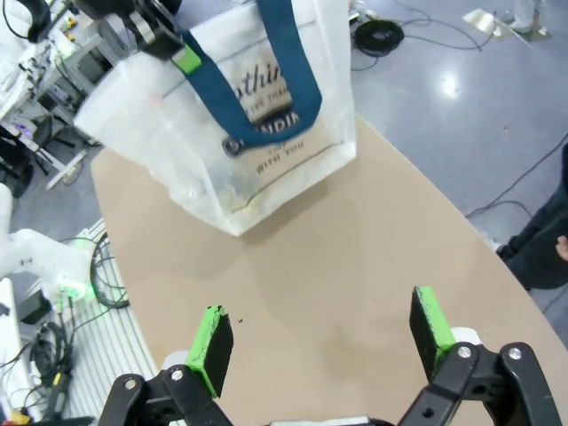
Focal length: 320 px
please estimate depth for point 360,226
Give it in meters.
Roughly 0.553m
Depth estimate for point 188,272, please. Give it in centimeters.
Roughly 61.9cm
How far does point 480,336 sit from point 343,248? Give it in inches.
Roughly 10.8in
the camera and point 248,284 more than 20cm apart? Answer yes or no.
Yes
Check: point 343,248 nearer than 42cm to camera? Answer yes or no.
No
